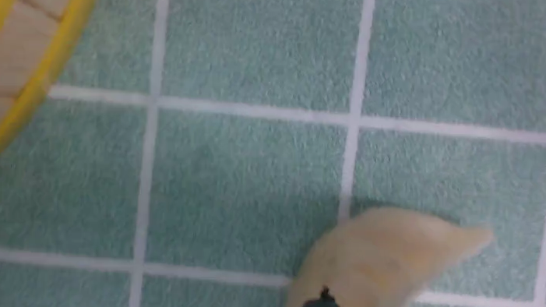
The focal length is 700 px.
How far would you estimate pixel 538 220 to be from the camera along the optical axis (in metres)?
0.176

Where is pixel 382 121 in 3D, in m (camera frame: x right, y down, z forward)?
(0.026, -0.008, 0.174)

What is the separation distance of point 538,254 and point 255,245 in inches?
2.66

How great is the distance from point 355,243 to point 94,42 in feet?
0.259

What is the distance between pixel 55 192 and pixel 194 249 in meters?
0.037

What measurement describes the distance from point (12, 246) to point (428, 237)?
0.329 feet

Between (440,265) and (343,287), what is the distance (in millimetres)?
24

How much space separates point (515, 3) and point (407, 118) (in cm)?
3.6

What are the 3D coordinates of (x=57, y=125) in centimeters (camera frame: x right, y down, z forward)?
(-5.2, -0.7, 16.8)

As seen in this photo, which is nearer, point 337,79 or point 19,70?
point 19,70

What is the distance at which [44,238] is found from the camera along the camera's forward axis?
0.552 ft

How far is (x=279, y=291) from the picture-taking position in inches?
6.78

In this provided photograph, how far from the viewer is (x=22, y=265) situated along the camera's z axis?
16.8 cm

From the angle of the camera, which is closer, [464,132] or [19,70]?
[19,70]

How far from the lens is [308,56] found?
17.2 cm

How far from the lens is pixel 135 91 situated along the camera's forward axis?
17.0 cm

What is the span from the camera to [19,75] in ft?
0.477

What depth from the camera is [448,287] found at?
175 mm

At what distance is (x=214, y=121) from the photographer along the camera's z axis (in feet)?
0.560

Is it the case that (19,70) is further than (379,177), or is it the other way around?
(379,177)

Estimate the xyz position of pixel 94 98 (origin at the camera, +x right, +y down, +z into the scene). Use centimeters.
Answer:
(-4.3, -1.3, 16.9)
